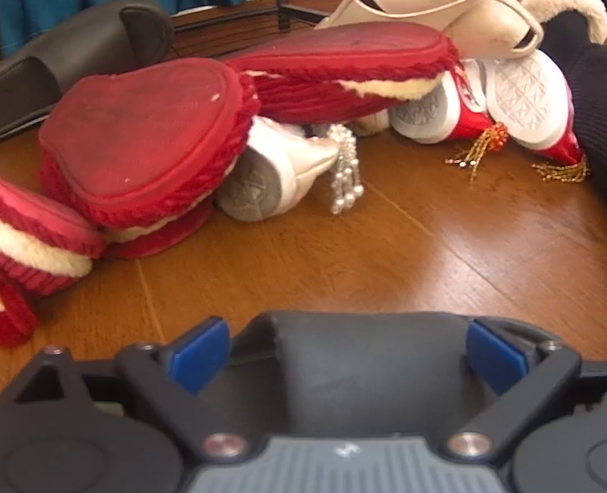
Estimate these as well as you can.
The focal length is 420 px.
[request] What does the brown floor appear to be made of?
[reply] It appears to be made of wood.
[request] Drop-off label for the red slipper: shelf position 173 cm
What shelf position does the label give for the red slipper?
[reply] The label gives a shelf position of 173 cm.
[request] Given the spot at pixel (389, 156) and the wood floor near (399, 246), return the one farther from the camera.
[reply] The spot at pixel (389, 156).
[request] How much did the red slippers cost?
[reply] The photo can't tell us what the red slippers cost.
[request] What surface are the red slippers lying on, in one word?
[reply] Floor
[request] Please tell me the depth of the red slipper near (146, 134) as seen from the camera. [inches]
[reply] 8.7 inches.
